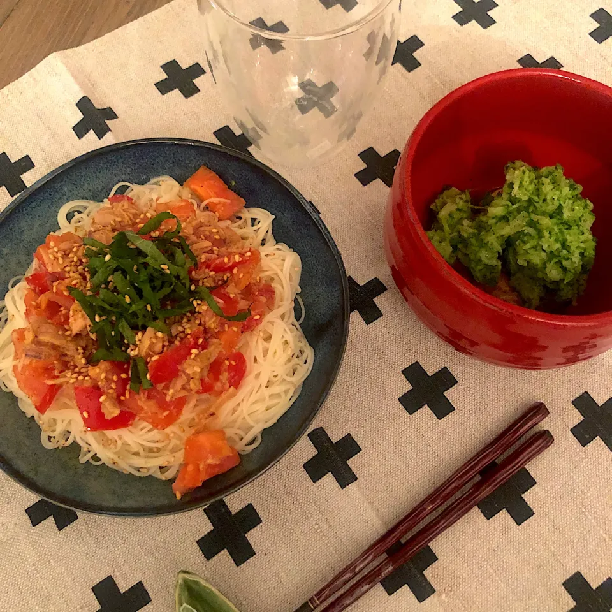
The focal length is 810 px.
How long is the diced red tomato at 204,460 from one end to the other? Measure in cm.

4.0

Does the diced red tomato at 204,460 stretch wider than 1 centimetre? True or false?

true

